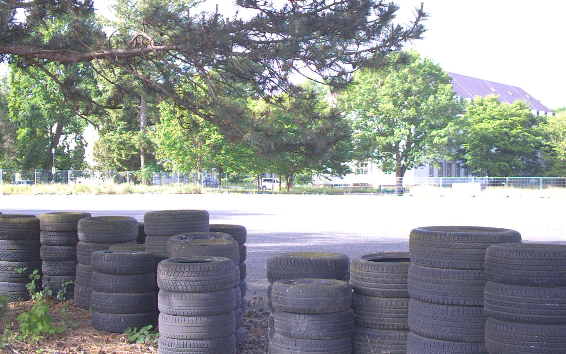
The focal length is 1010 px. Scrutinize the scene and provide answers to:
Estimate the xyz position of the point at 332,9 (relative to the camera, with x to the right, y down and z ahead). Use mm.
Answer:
(549, -1735, 10761)

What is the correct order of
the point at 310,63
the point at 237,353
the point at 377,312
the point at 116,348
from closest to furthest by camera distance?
the point at 377,312 → the point at 237,353 → the point at 116,348 → the point at 310,63

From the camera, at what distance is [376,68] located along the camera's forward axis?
993cm

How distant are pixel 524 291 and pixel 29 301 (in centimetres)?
710

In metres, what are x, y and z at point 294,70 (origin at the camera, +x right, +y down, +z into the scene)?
(0.13, -0.97, 9.54)

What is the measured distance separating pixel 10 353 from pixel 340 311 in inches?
115

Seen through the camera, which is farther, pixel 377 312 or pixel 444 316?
pixel 377 312

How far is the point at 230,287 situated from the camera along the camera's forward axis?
796 centimetres

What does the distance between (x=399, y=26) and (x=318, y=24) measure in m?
0.89

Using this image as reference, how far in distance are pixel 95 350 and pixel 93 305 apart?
2.17 metres

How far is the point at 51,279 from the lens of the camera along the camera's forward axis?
11536 mm

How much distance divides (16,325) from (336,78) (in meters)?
3.81

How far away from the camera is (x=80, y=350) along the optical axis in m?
8.79

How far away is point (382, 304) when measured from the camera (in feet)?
23.4

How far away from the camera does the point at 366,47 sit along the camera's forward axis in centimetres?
987

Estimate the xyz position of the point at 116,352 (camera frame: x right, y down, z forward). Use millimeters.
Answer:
(-1425, 1534, 8716)

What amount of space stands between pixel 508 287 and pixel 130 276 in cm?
431

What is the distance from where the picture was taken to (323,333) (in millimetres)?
6913

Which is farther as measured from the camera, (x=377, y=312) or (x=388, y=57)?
(x=388, y=57)

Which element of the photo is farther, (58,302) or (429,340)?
(58,302)

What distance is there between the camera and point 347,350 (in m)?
6.97

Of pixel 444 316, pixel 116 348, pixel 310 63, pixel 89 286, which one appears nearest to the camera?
pixel 444 316

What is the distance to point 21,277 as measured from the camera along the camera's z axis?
1137cm
